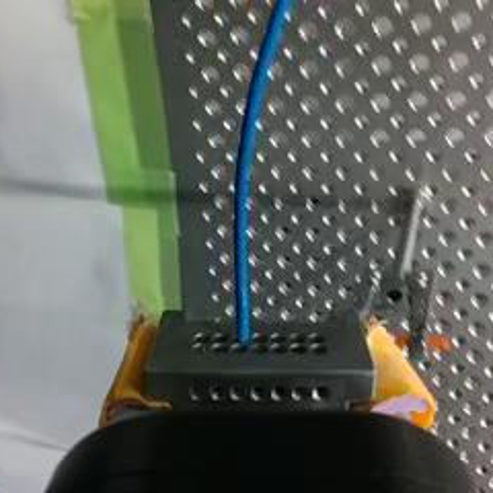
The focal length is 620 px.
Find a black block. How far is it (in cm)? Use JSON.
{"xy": [259, 356], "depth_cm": 11.3}
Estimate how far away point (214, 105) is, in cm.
37.7
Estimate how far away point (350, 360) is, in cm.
11.2
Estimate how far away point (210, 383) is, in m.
0.110
